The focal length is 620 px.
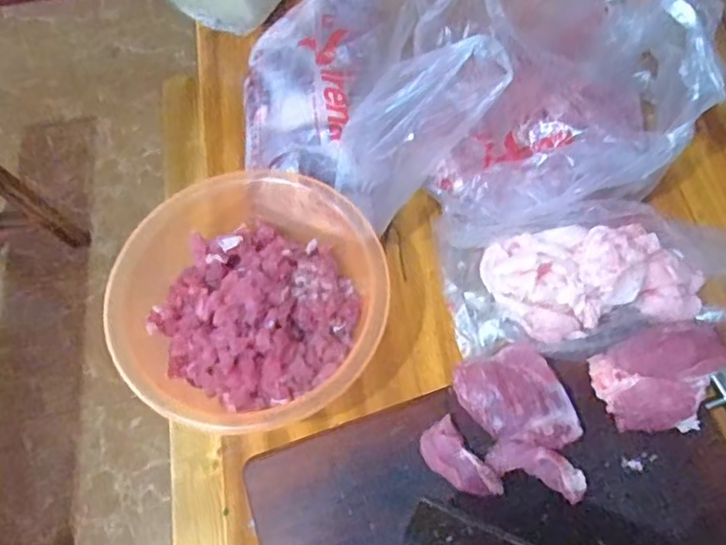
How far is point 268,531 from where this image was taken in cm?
50.0

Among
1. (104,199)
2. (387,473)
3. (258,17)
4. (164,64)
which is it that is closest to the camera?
(387,473)

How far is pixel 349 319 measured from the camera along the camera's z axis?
1.850 feet

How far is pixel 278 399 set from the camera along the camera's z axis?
1.778 ft

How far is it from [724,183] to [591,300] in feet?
0.735

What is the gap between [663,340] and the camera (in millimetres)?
519

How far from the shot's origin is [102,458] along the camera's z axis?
1208 mm

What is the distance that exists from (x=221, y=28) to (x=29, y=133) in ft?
3.376

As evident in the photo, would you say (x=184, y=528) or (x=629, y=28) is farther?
(x=184, y=528)

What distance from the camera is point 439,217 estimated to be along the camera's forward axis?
0.603 meters

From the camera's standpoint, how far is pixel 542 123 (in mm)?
595

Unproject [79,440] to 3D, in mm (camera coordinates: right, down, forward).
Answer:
(-568, 336, 1230)

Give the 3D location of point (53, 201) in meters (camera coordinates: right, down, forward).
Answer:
(-0.725, -0.165, 1.441)

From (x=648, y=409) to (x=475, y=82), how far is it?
0.309 m

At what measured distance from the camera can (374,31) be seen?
2.045ft

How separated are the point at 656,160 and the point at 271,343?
366 mm

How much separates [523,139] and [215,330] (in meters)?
0.346

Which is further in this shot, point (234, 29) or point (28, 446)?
point (28, 446)

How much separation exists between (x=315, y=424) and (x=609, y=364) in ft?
0.864

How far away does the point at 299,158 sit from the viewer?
0.601m

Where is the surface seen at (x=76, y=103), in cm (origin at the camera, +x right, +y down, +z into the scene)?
(-75.2, -44.3, 161.6)

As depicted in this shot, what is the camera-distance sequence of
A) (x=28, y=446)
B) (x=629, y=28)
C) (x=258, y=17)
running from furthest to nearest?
(x=28, y=446) → (x=258, y=17) → (x=629, y=28)

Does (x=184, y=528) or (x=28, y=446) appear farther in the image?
(x=28, y=446)
